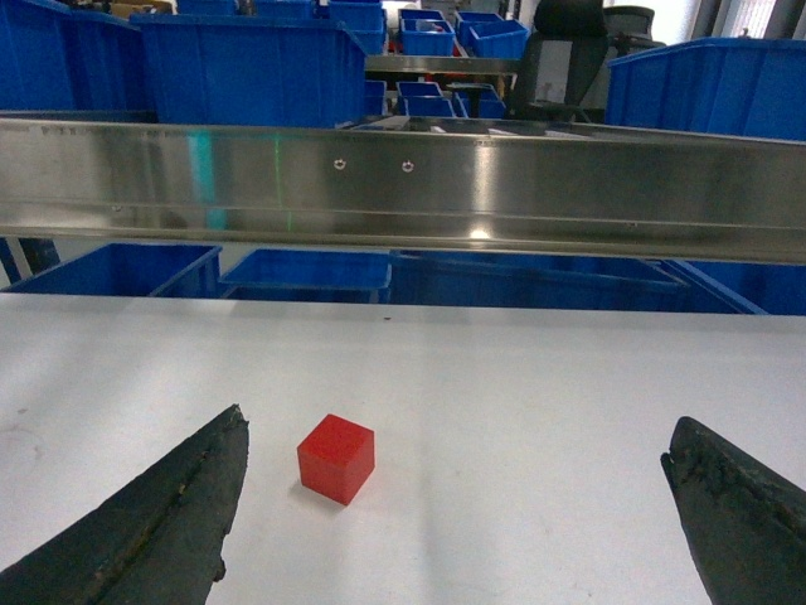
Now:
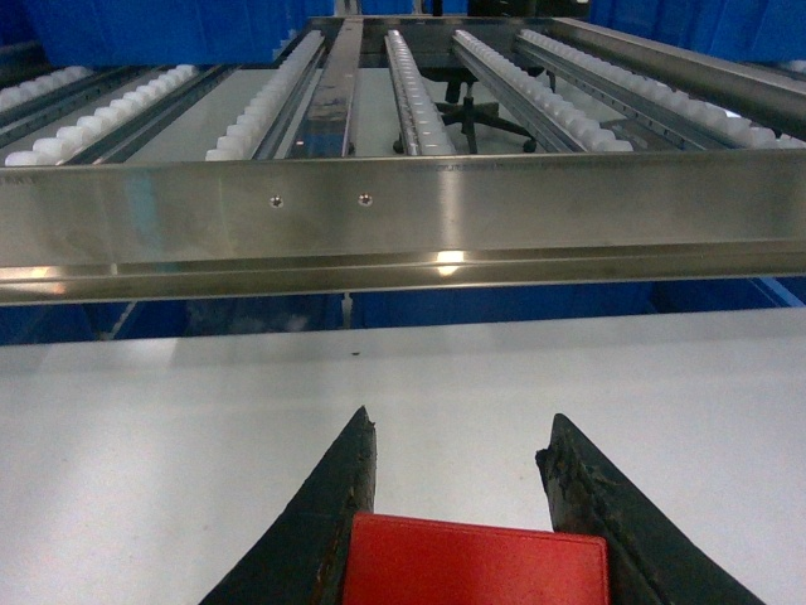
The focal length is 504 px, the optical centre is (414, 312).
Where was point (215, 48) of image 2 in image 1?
[290, 120]
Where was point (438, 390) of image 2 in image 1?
[458, 345]
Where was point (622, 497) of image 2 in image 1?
on the gripper
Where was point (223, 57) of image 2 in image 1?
[296, 124]
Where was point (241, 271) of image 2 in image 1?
[303, 224]
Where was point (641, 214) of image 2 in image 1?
[629, 192]
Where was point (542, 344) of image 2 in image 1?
[551, 323]
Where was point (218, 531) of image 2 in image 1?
[260, 418]
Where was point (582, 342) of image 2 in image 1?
[588, 324]
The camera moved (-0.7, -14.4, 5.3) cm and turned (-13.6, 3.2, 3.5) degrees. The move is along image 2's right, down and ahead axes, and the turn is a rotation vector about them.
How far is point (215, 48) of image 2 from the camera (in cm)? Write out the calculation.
In image 1: (290, 120)
Lens distortion: small
With the camera's turn undone = (290, 120) rotated by (13.6, -3.2, -3.5) degrees = (224, -28)
Shift in y = -28 - 48 = -76 px
Pixels from centre = -28 - 312 = -340 px
Depth = (focal length × move down - pixels from centre × move ahead) / shift = (504 × (-14.4) - (-340) × 5.3) / (-76) = (-7257.6 - (-1802)) / (-76) = -5455.6 / (-76) = 71.8 cm
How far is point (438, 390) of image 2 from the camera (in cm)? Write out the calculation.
In image 1: (458, 345)
Lens distortion: small
With the camera's turn undone = (458, 345) rotated by (13.6, -3.2, -3.5) degrees = (428, 223)
Shift in y = 223 - 390 = -167 px
Pixels from centre = 223 - 312 = -89 px
Depth = (focal length × move down - pixels from centre × move ahead) / shift = (504 × (-14.4) - (-89) × 5.3) / (-167) = (-7257.6 - (-471.7)) / (-167) = -6785.9 / (-167) = 40.6 cm
